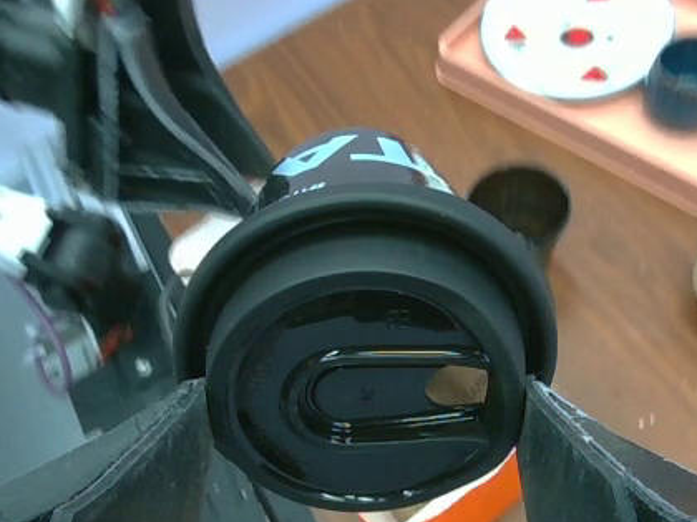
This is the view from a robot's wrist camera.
The z-distance from the camera to point column 385, row 312 is 5.2 inches.
The z-distance from the camera to point column 277, row 256 is 5.3 inches.
The z-distance from the camera to point column 390, row 360 is 5.4 inches.
The z-distance from the camera to point column 596, row 140 is 26.1 inches.
The z-distance from the camera to point column 649, row 317 is 23.0 inches.
The z-distance from the camera to point column 140, row 72 is 11.8 inches.
